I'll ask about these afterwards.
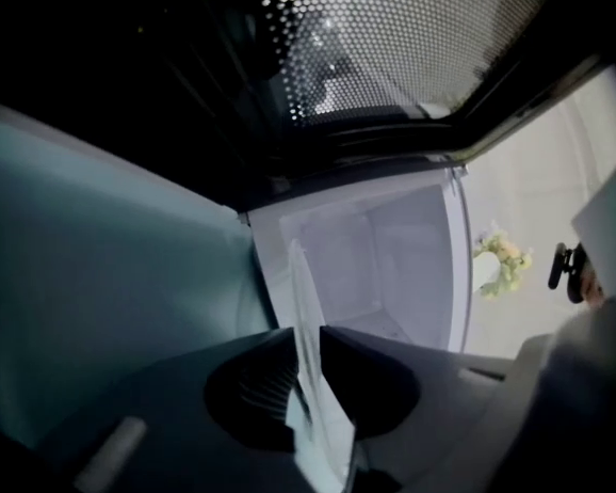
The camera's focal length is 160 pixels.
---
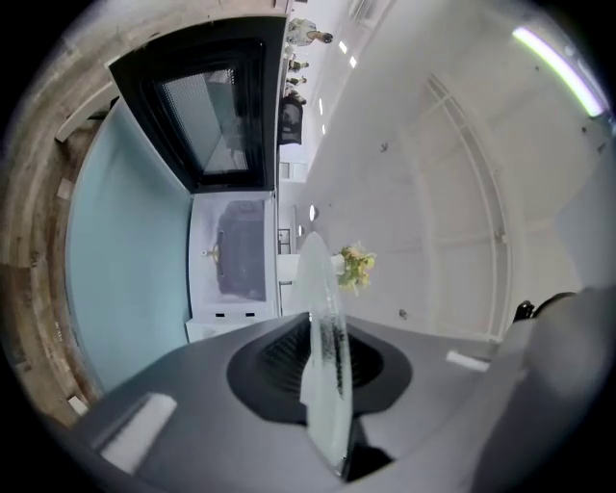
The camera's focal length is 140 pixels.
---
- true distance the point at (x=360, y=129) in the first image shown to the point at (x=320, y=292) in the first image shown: 15.8 inches
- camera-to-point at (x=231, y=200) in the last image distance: 14.0 inches
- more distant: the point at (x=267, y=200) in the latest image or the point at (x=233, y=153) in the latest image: the point at (x=267, y=200) in the latest image
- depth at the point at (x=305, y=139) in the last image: 186.9 inches
